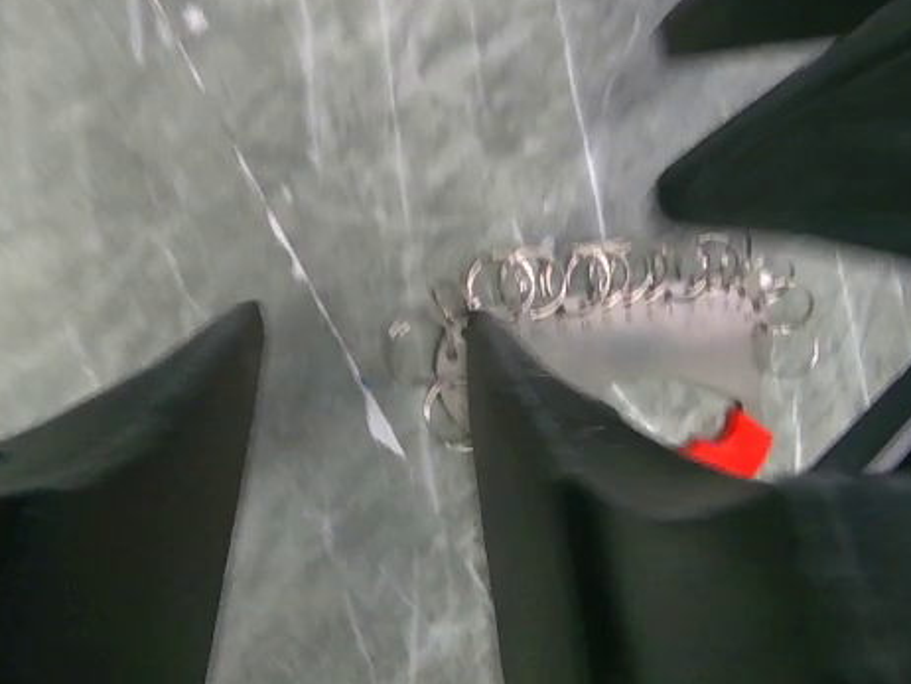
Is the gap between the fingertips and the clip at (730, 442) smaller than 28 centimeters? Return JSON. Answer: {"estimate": true}
